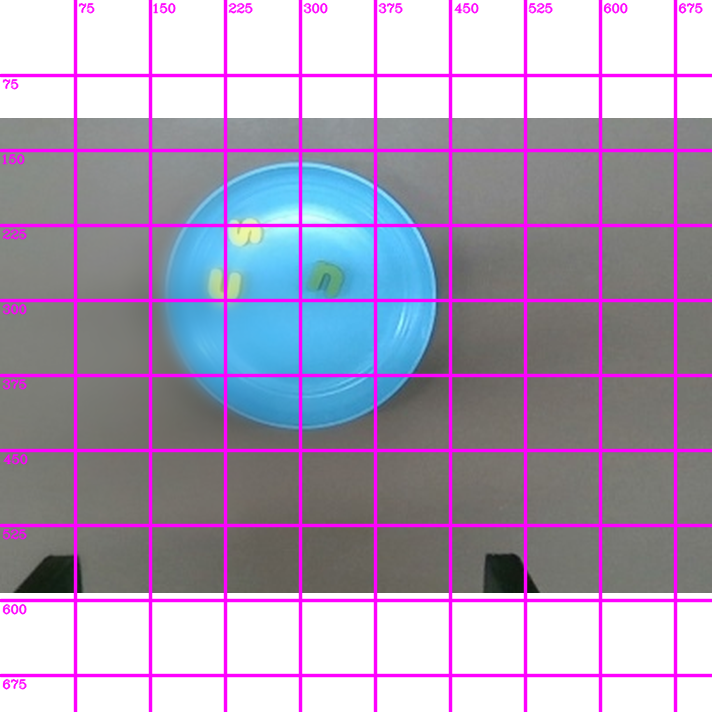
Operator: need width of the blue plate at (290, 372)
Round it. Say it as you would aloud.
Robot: twenty centimetres
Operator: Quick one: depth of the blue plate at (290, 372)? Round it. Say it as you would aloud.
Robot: fifty-three centimetres
